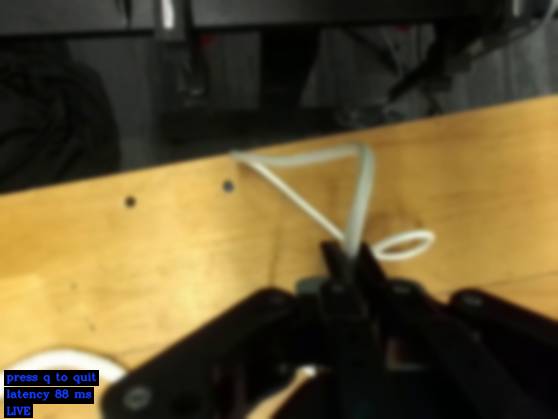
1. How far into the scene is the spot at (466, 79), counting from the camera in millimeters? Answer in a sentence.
It's roughly 1203 mm from the lens.
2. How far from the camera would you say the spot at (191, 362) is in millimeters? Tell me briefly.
Roughly 94 mm.
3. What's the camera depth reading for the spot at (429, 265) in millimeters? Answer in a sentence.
It's about 356 mm away.
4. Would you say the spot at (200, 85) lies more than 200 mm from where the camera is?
yes
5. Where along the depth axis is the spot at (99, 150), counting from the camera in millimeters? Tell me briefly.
Estimated at 1276 mm.
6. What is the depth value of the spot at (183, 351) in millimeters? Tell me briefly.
97 mm from the camera.
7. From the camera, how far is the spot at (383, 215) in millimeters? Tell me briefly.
About 354 mm from the camera.
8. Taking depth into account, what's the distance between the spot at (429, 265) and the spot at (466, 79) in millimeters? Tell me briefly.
roughly 1019 mm
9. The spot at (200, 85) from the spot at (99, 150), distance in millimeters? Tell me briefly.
roughly 1035 mm
